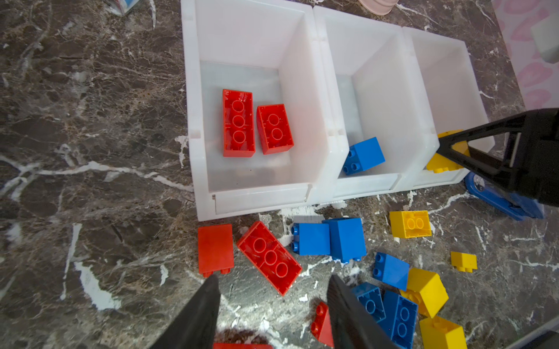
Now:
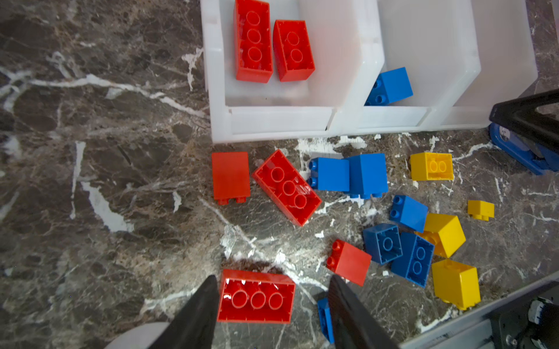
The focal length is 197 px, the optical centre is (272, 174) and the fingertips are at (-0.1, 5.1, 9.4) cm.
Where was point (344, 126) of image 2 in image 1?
[321, 198]
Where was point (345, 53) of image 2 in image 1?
[316, 141]
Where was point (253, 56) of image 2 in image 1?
[237, 139]
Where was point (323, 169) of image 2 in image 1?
[304, 235]
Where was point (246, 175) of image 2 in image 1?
[229, 247]
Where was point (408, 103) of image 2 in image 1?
[380, 169]
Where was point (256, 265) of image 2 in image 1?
[239, 335]
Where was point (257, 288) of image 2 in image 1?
out of view
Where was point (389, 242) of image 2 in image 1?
[372, 304]
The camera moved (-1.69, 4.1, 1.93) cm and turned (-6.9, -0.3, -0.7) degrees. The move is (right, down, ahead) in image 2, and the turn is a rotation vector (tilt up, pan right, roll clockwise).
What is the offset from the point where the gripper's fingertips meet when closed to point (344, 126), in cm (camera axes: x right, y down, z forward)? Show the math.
In image 1: (321, 198)
Lens distortion: small, but non-square pixels can throw off triangulation
Estimated depth ≈ 18.7 cm
Right of the camera ≈ 6.9 cm
Down from the camera ≈ -4.2 cm
Offset = (right, down, depth) - fingertips = (6.9, -4.2, 18.7) - (-0.1, 5.1, 9.4) = (7.0, -9.3, 9.3) cm
If I closed now, would that point be between the fingertips? no
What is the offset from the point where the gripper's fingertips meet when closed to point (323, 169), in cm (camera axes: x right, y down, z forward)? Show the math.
In image 1: (304, 235)
Lens distortion: small, but non-square pixels can throw off triangulation
Estimated depth ≈ 20.2 cm
Right of the camera = (x - centre x) * depth / focal length = (323 - 272) * 20.2 / 197 = 5.2 cm
Down from the camera = (y - centre y) * depth / focal length = (169 - 174) * 20.2 / 197 = -0.5 cm
Offset = (right, down, depth) - fingertips = (5.2, -0.5, 20.2) - (-0.1, 5.1, 9.4) = (5.3, -5.6, 10.8) cm
If I closed now, would that point be between the fingertips? no
